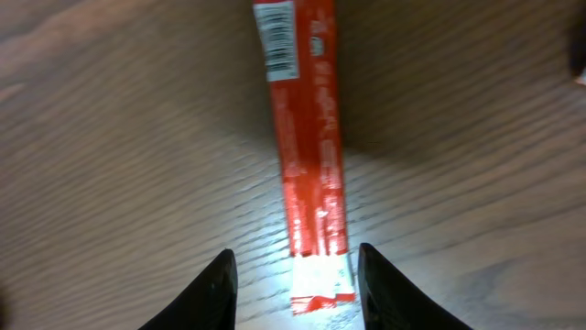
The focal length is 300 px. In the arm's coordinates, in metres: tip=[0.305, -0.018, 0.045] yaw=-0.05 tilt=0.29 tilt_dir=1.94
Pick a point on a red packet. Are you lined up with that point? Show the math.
Red packet: at (296, 22)
Spot straight below the gripper: (301, 223)
Gap right in the picture ≈ -0.003 m
Gap up in the picture ≈ 0.085 m
Picture right, in the arm's axes = (cos(yaw), sin(yaw)) = (cos(-0.05), sin(-0.05)) = (0.999, -0.050)
Picture up, in the arm's axes = (-sin(yaw), cos(yaw)) = (0.050, 0.999)
Move = gap right × picture right + gap up × picture up = -0.003 × (0.999, -0.050) + 0.085 × (0.050, 0.999) = (0.001, 0.085) m
Target = tip + move = (0.305, -0.018) + (0.001, 0.085) = (0.306, 0.067) m
Distance to move = √(0.001² + 0.085²) = 0.085 m
Lined up (within 0.02 m)? 0.085 ≥ 0.02, so no
